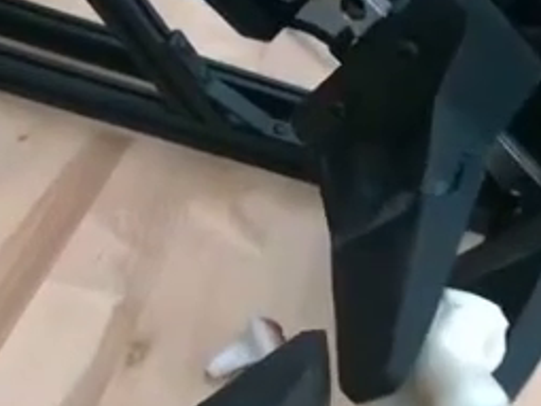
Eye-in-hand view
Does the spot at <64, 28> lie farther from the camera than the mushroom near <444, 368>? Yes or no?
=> yes
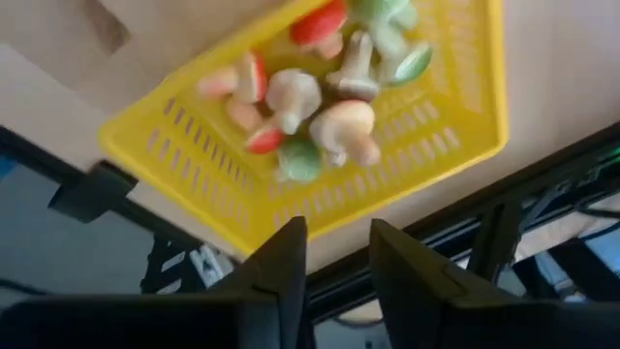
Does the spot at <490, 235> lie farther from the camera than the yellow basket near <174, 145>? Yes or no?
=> yes
